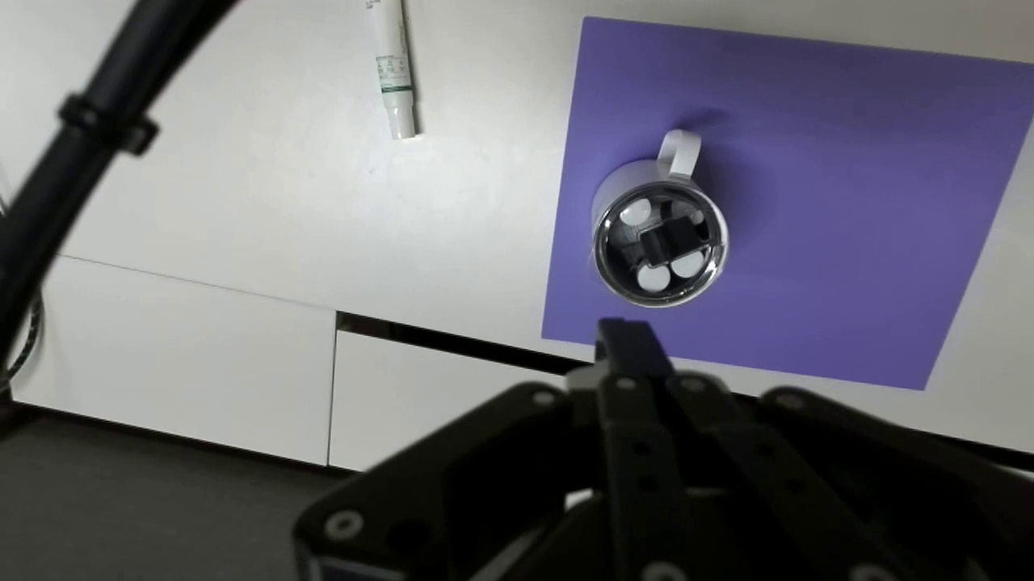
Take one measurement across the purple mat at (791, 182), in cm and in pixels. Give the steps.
Actual size ≈ 26.0 cm
Edges: (767, 369), (811, 41)
Size in pixels = √((811 − 767)² + (369 − 41)²) = 331 px
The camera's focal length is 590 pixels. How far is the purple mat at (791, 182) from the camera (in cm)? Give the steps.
Distance = focal length × actual size ÷ size in pixels = 590 × 26.0 ÷ 331 = 46.3 cm
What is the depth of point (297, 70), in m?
0.46
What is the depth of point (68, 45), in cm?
47.3
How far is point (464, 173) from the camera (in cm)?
47.9
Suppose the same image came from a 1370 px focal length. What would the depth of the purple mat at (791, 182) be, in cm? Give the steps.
Distance = focal length × actual size ÷ size in pixels = 1370 × 26.0 ÷ 331 = 107.6 cm
